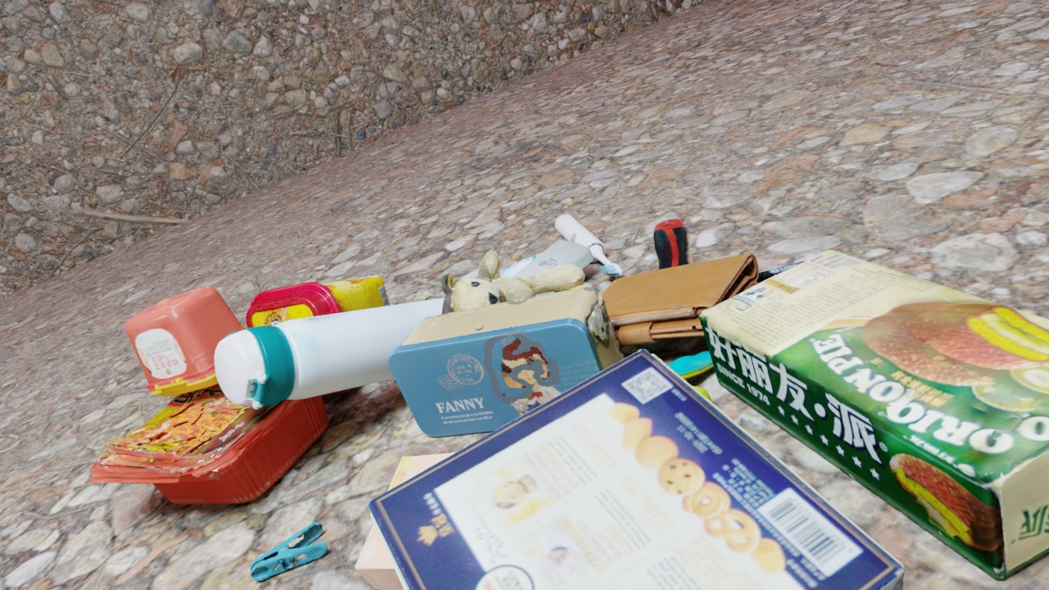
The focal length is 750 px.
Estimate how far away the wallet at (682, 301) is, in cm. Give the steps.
Endpoints: (606, 308), (757, 280)
True size ≈ 12.5 cm
Apparent size = √((757 - 606)² + (308 - 280)²) = 154 px
Distance = focal length × true size / apparent size = 750 × 12.5 / 154 = 60.9 cm
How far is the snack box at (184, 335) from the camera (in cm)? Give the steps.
Endpoints: (140, 364), (242, 326)
True size ≈ 9.9 cm
Apparent size = √((242 - 140)² + (364 - 326)²) = 109 px
Distance = focal length × true size / apparent size = 750 × 9.9 / 109 = 68.1 cm
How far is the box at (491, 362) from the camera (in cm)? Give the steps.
Endpoints: (402, 395), (610, 320)
True size ≈ 17.2 cm
Apparent size = √((610 - 402)² + (395 - 320)²) = 221 px
Distance = focal length × true size / apparent size = 750 × 17.2 / 221 = 58.4 cm
